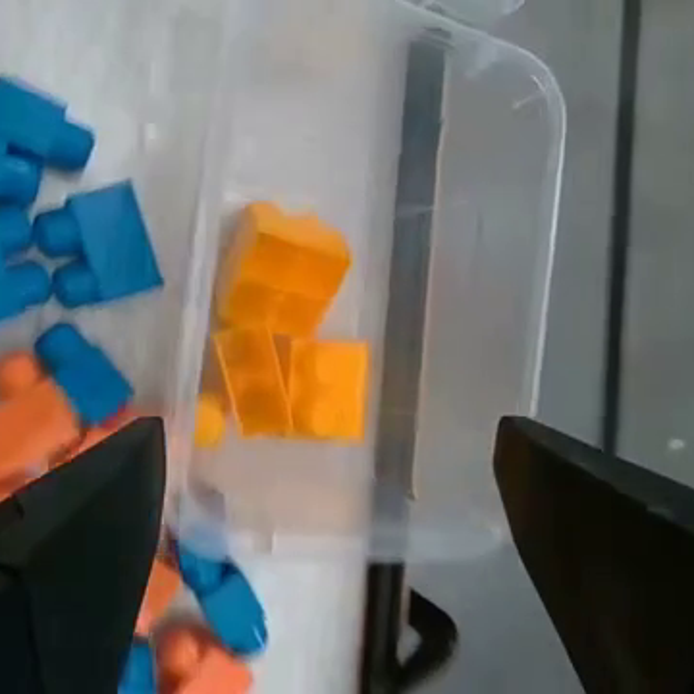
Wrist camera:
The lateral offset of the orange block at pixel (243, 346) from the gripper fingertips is 1.0 inches to the left.
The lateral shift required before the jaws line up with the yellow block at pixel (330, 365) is 1.1 inches to the right.
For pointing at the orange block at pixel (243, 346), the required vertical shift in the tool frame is down.
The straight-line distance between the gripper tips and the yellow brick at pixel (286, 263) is 10.6 inches.
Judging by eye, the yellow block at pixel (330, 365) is 15.3 inches from the camera.
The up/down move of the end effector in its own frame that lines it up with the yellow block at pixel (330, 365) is 3.6 inches down.
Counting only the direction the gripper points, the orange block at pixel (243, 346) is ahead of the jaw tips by 9.9 inches.
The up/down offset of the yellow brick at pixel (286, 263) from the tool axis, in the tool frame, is 1.1 inches down.
